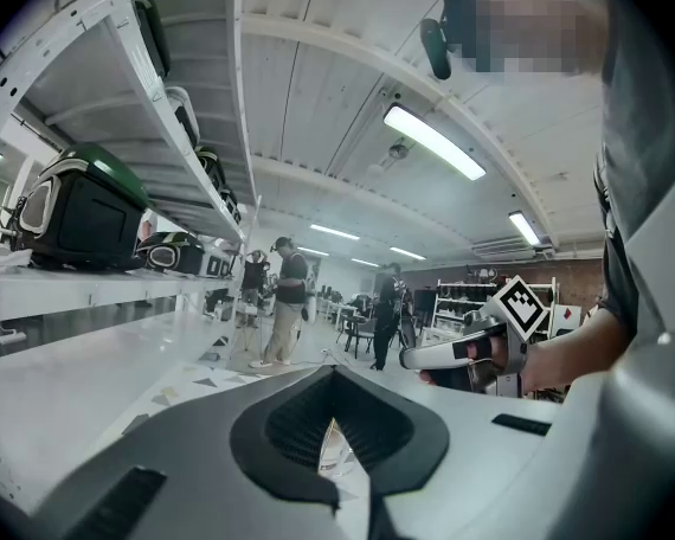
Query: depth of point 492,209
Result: I'd estimate 94.0 in.
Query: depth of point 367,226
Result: I'd estimate 167.1 in.
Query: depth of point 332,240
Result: I'd estimate 181.5 in.
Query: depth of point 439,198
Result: I'd estimate 102.7 in.
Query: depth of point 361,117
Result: I'd estimate 60.9 in.
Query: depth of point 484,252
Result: I'd estimate 141.7 in.
